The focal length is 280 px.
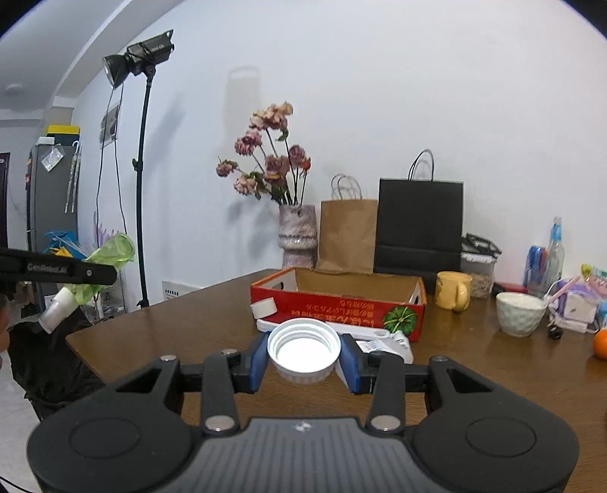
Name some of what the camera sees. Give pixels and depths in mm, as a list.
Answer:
- rigid white ribbed cap (303, 350): 136 mm

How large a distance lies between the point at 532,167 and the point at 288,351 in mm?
957

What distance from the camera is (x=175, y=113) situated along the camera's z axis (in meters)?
1.251

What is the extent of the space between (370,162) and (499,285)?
0.575 m

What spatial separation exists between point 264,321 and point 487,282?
2.072ft

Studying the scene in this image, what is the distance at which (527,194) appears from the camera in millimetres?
660

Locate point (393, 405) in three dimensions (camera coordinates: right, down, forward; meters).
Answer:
(0.023, 0.034, 0.064)

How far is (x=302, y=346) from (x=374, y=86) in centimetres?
99.5

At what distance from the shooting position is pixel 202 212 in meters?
1.265

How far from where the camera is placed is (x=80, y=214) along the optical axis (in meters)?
2.047

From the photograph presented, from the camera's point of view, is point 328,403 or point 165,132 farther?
point 165,132

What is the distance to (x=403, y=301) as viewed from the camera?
671 mm

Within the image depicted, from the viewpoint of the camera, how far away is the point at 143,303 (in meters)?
1.035

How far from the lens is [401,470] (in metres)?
0.040

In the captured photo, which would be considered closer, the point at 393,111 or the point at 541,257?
the point at 541,257

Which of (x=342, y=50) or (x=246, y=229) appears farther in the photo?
(x=246, y=229)

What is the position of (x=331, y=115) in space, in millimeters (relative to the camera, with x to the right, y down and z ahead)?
(95, -570, 906)

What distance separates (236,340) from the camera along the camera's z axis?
472mm
